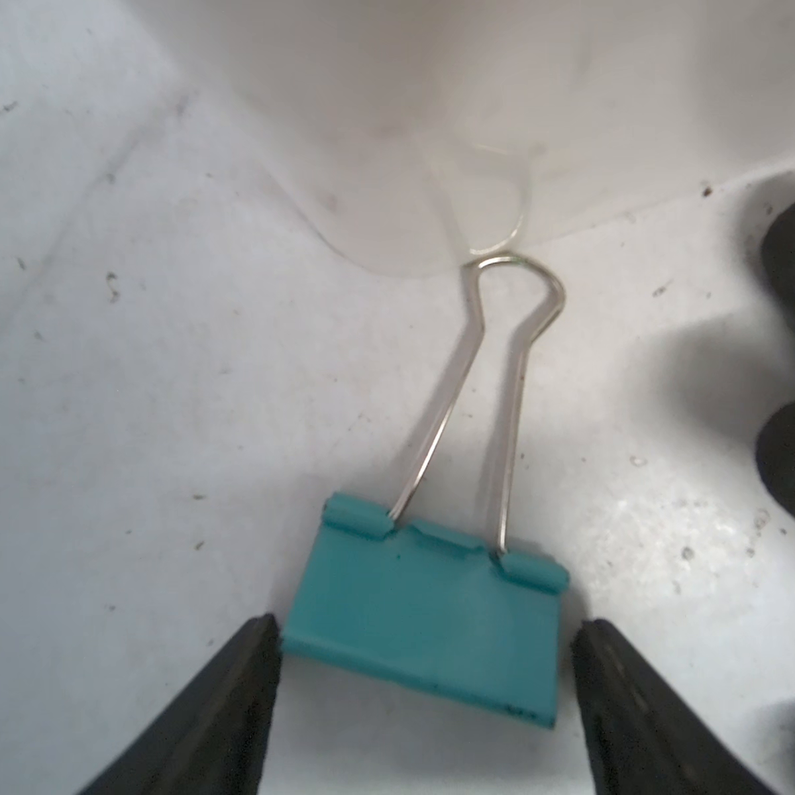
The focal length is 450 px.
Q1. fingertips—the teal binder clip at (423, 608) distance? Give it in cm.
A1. The teal binder clip at (423, 608) is 1.6 centimetres away.

